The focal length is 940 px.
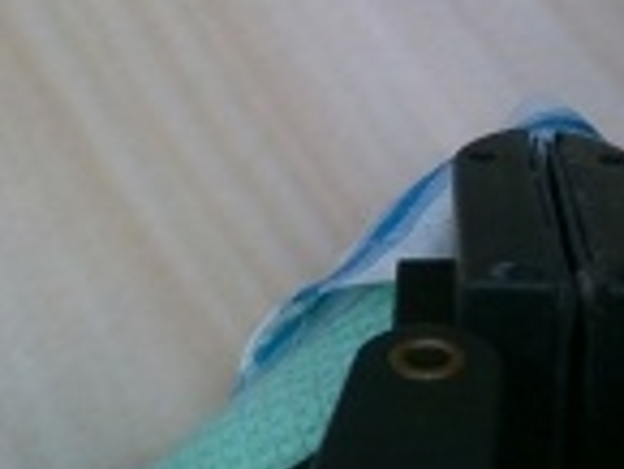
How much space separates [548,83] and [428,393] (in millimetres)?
96

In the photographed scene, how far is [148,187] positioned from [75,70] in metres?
0.024

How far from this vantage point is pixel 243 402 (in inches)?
4.69

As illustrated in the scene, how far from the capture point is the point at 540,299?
0.243 feet

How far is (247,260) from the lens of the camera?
0.147m

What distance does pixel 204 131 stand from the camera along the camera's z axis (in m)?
0.152

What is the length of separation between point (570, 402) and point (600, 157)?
28 mm

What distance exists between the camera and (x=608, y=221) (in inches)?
3.20

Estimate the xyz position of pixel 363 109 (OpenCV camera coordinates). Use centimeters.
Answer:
(0.9, -2.0, 15.1)

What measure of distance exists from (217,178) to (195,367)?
29 mm

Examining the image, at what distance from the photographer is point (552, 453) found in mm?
77

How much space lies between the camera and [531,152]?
0.097 metres

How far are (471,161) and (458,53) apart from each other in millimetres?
63

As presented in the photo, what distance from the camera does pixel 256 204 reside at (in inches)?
5.85

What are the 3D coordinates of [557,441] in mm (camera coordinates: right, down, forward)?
(20, 17, 77)

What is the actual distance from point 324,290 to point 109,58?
54 millimetres

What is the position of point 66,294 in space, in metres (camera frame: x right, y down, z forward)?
(-0.036, 0.009, 0.148)

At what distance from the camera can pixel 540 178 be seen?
0.092 m
